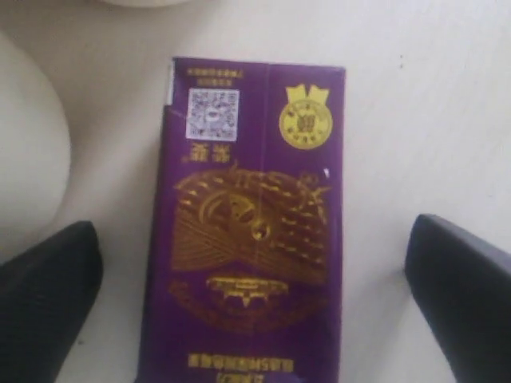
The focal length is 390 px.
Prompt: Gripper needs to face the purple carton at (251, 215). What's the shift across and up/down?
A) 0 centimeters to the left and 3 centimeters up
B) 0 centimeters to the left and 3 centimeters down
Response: A)

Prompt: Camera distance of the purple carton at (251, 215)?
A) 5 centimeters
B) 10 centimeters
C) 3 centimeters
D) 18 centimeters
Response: B)

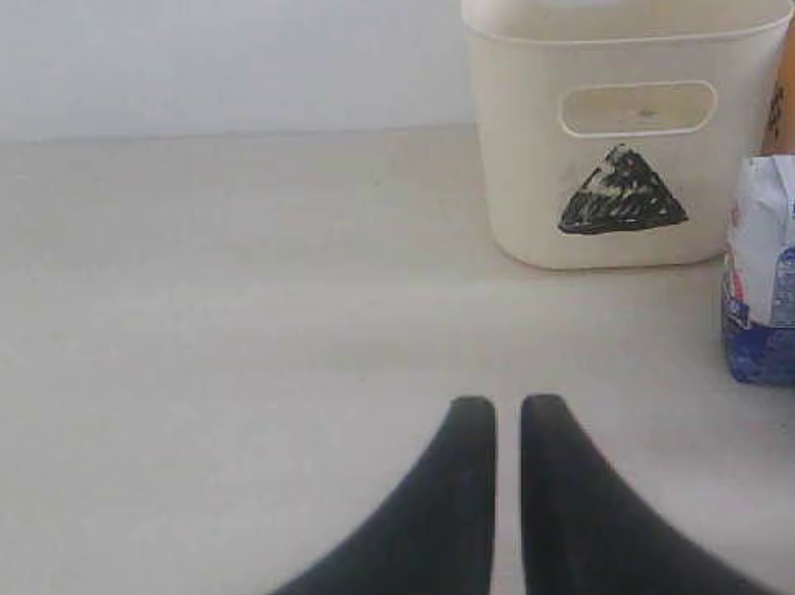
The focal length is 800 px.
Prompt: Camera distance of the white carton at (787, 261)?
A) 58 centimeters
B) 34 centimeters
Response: B)

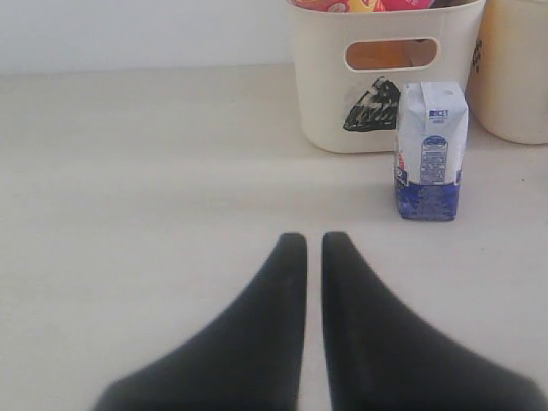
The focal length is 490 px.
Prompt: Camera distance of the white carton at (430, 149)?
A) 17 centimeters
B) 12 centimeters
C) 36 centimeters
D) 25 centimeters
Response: C)

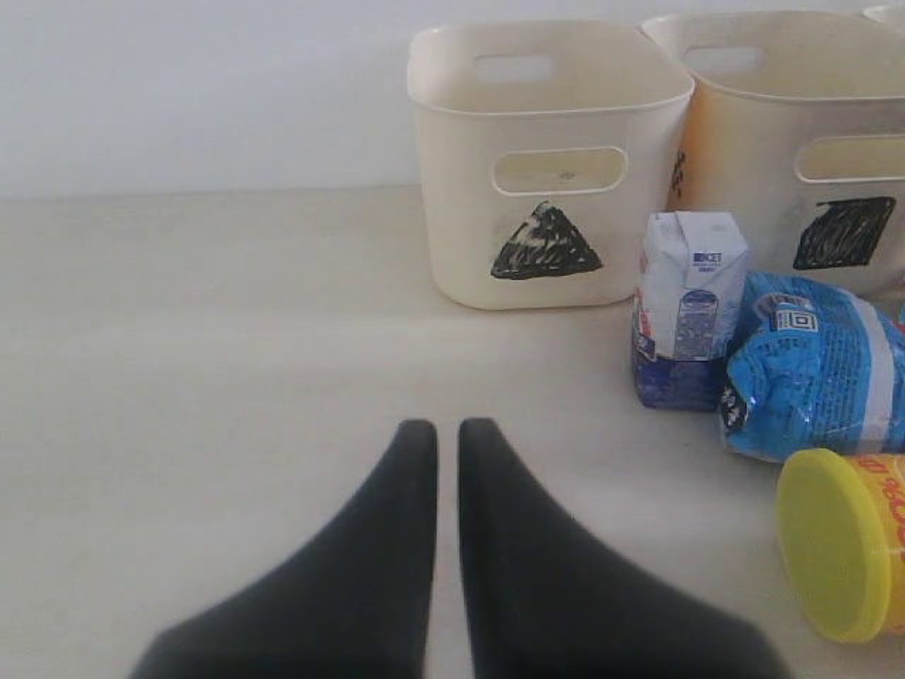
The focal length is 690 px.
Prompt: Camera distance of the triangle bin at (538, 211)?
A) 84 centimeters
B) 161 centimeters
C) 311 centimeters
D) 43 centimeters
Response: D)

